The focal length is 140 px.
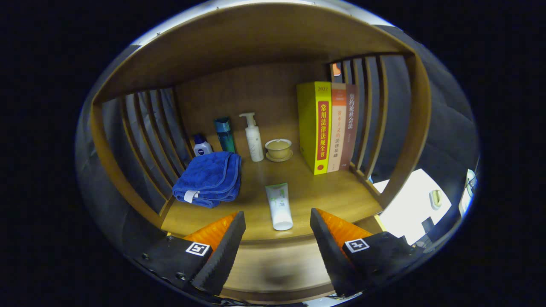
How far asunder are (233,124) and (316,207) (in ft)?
1.242

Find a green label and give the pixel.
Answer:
[279, 204]

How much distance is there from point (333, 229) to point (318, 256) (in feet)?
0.836

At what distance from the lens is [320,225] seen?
0.106 m

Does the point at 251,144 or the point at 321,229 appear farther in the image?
the point at 251,144

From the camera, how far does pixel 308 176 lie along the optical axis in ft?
1.212

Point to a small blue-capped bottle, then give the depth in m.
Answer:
[201,147], 0.429 m

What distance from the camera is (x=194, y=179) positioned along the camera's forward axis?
300 mm

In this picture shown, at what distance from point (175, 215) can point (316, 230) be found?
34.1 centimetres

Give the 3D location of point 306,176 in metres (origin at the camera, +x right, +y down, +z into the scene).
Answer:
(0.078, 0.053, 0.370)

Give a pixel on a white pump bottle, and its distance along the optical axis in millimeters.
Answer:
[255,138], 435 millimeters

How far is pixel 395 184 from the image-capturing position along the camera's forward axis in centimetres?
19.2

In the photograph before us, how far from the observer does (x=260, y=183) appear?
0.359m

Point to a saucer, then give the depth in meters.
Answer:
(279,160), 0.442 meters

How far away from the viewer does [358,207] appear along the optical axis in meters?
0.241

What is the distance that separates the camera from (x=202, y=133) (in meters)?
0.444

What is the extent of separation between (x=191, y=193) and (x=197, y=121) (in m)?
0.294

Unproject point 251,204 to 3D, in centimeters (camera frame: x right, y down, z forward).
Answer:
(-5.8, 11.6, 29.7)

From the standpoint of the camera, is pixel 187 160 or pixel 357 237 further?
pixel 187 160

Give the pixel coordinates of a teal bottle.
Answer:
(225, 134)

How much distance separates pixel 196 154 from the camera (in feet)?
1.437

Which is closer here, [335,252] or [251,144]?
[335,252]

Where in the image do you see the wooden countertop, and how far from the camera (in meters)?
[332,192], 0.298 meters
